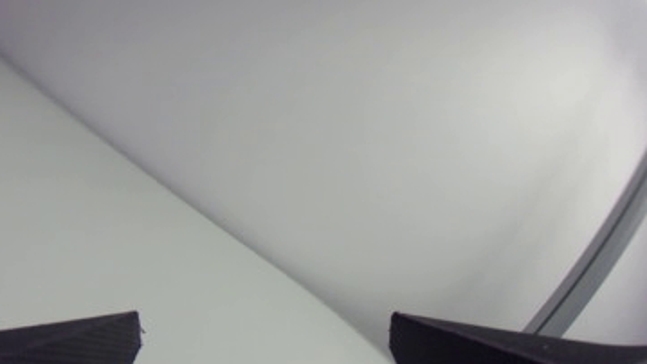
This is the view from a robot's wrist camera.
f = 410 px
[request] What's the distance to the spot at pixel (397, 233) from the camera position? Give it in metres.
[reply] About 0.843 metres.
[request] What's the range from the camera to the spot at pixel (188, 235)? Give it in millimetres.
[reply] Estimated at 640 millimetres.
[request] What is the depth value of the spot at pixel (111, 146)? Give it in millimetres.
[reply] Maybe 742 millimetres.
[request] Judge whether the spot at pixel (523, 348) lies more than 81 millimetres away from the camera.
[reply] nope
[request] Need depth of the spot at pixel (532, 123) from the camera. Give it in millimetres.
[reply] Looks like 828 millimetres.
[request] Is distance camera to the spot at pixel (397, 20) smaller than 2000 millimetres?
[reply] yep
